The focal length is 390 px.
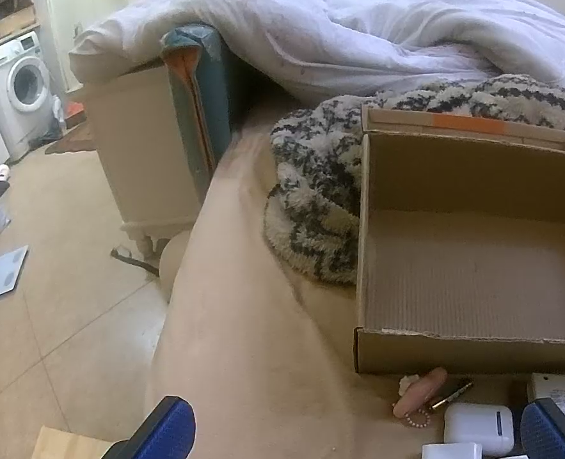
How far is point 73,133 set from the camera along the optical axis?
94.54 inches

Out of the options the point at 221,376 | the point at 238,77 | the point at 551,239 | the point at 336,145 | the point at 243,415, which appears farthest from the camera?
the point at 238,77

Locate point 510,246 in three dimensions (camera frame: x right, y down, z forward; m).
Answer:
(0.229, 0.012, 0.352)

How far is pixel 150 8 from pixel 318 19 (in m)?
0.389

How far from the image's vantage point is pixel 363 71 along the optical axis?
0.632m

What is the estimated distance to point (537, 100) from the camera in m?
0.488

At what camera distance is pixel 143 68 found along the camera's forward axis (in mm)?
766

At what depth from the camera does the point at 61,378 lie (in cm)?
87.6

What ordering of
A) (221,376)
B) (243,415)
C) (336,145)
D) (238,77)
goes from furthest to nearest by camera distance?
1. (238,77)
2. (336,145)
3. (221,376)
4. (243,415)

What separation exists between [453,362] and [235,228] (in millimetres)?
301

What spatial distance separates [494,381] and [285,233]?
0.245 metres

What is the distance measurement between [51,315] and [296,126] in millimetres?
989

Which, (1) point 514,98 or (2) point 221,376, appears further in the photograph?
(1) point 514,98

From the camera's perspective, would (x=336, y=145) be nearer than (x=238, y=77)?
Yes

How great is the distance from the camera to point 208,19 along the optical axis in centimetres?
55.8

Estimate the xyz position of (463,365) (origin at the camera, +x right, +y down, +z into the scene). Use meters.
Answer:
(0.131, 0.099, 0.254)

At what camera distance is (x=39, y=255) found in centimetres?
132.0

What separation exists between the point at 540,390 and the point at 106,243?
1344 millimetres

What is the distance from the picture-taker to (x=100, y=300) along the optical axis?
3.544 feet

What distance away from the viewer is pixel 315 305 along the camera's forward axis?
360mm

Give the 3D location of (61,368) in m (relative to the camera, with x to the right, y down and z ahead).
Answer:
(-0.615, 0.340, 0.901)

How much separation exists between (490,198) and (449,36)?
0.529 m

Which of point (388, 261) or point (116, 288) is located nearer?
point (388, 261)
